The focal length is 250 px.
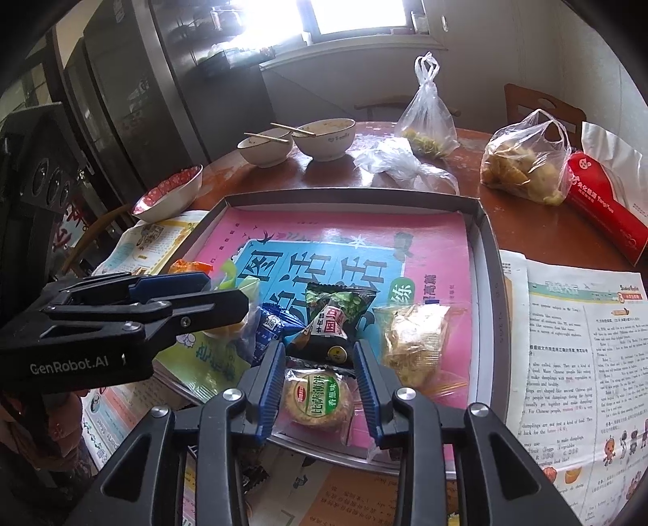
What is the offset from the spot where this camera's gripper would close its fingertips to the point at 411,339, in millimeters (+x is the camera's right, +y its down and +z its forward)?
(47, -6, -4)

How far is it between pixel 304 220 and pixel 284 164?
9.22 inches

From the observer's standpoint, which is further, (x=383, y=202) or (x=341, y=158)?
(x=341, y=158)

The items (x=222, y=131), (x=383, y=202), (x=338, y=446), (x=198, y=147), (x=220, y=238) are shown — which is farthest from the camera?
(x=222, y=131)

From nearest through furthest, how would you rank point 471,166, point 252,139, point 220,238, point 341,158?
point 220,238 → point 471,166 → point 341,158 → point 252,139

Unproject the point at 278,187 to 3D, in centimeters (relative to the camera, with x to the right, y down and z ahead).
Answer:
(-6.8, -15.1, 36.9)

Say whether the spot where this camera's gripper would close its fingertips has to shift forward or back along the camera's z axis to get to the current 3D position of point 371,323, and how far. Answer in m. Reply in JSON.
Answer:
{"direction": "forward", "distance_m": 0.045}

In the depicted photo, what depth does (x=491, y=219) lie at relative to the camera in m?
0.232

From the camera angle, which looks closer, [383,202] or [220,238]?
[383,202]

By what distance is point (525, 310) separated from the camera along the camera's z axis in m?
0.153

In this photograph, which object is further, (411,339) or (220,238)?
(220,238)

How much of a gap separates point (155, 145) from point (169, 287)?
983 millimetres

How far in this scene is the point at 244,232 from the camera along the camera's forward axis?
0.278 metres

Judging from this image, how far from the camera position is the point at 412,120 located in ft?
1.097

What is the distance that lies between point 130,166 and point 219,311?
1.307 meters

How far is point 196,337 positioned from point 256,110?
1222mm

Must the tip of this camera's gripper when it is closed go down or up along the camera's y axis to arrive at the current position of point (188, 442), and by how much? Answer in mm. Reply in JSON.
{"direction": "down", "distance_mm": 18}

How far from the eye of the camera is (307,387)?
0.421ft

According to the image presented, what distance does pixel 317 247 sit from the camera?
0.234 meters

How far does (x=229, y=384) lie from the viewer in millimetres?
141

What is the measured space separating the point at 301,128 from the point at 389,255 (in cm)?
34.6

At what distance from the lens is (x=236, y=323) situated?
142mm

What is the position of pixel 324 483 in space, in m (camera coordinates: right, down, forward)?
(0.002, 0.124, 0.117)

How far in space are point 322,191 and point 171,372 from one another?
0.732 feet

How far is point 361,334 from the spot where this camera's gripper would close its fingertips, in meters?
0.050

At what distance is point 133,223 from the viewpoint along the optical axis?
0.934 meters

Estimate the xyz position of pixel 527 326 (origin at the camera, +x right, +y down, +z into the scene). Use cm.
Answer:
(16.3, 3.4, 14.4)
